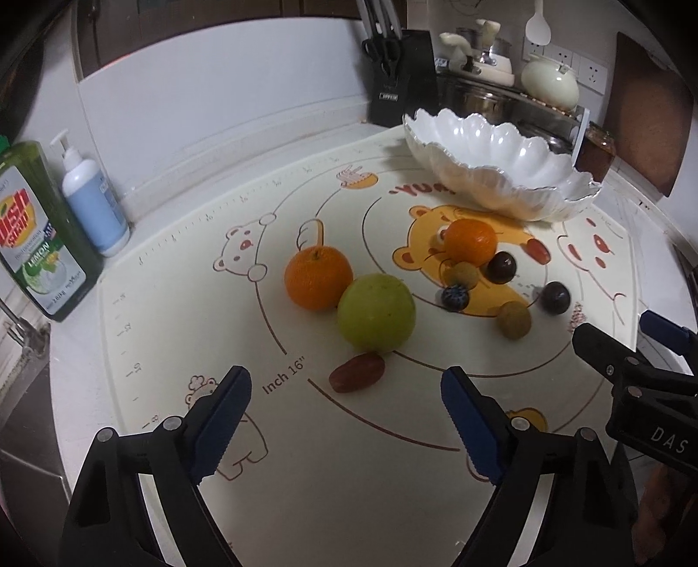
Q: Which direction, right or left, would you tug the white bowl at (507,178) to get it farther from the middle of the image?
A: Right
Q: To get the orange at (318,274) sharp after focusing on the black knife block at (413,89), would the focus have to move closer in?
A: Yes
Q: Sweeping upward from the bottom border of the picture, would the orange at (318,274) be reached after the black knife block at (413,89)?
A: No
